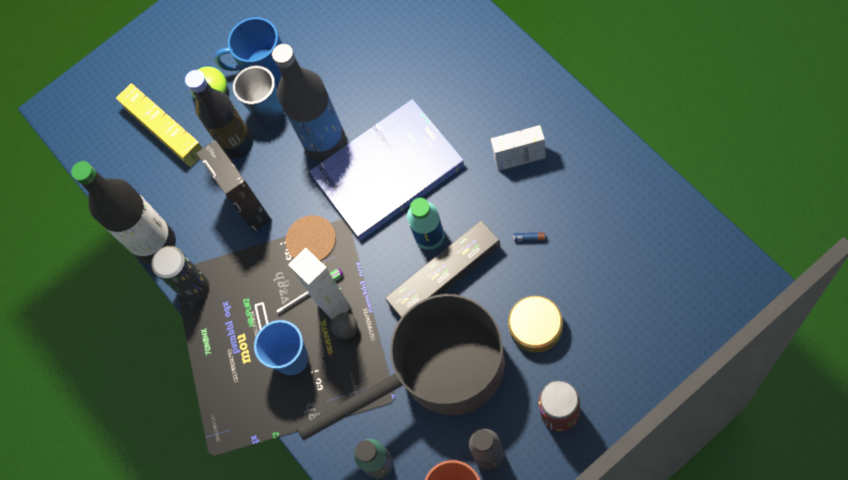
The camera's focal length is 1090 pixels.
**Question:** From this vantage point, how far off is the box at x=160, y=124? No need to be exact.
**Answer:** ~6 feet

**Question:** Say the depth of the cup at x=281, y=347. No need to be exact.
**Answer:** ~6 feet

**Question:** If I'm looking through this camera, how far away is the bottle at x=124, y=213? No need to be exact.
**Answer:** ~6 feet

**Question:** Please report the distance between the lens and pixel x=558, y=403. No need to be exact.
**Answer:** ~5 feet

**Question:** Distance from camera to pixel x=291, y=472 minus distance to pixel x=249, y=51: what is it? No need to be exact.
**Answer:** ~2 feet

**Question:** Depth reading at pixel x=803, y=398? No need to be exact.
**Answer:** ~8 feet

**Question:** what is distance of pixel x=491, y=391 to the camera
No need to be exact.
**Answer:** ~5 feet

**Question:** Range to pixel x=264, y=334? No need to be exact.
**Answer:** ~6 feet

